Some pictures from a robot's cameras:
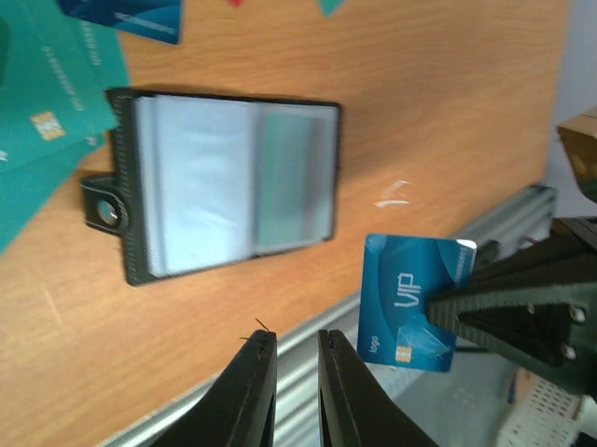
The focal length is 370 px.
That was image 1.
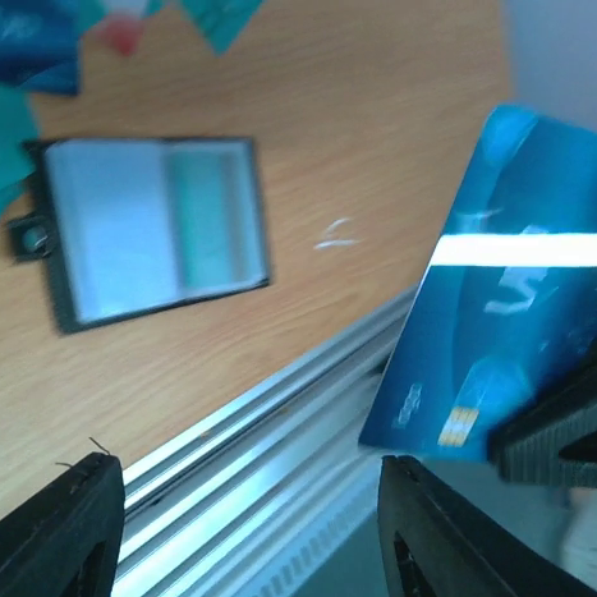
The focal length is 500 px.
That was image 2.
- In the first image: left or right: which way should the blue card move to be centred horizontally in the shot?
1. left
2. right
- 1
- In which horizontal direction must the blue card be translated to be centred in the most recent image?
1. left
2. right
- 1
